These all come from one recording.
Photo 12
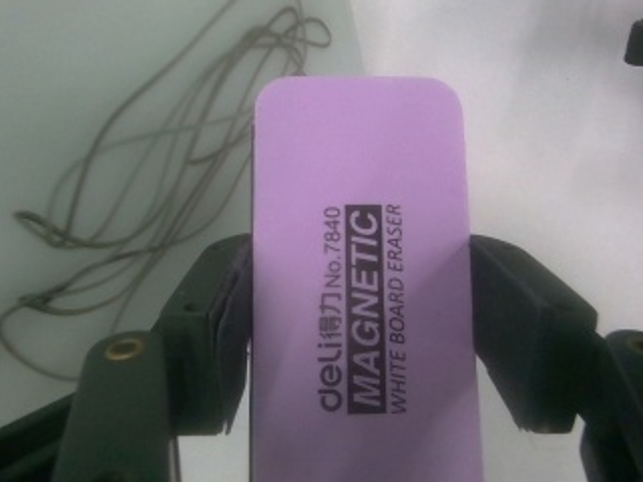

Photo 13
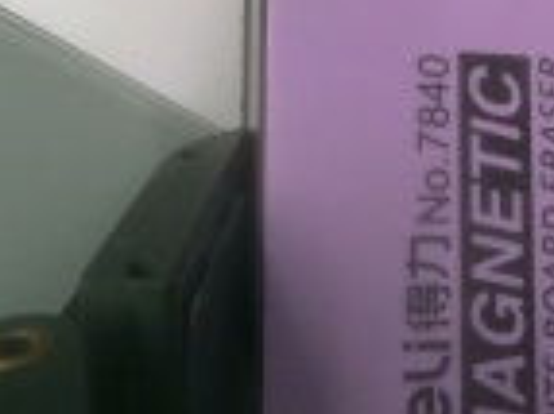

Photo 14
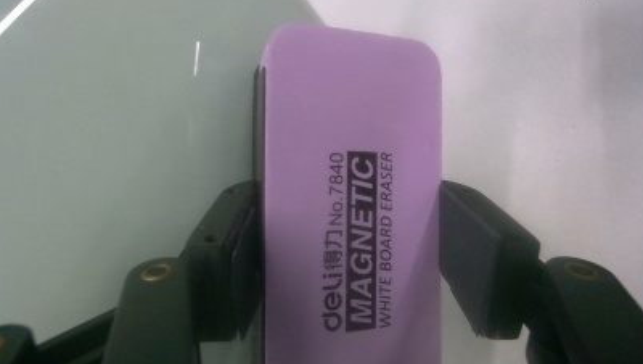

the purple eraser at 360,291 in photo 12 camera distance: 8.5 cm
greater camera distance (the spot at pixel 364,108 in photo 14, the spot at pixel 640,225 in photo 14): the spot at pixel 640,225 in photo 14
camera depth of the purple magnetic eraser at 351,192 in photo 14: 8.2 cm
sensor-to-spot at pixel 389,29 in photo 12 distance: 26.3 cm
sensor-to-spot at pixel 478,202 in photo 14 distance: 7.9 cm
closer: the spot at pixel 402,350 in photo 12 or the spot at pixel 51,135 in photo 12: the spot at pixel 402,350 in photo 12
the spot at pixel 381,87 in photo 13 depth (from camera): 8.0 cm
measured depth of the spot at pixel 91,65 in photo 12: 11.0 cm
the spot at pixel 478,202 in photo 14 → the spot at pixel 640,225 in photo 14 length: 13.7 cm
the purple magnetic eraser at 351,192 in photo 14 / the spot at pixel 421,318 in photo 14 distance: 3.5 cm
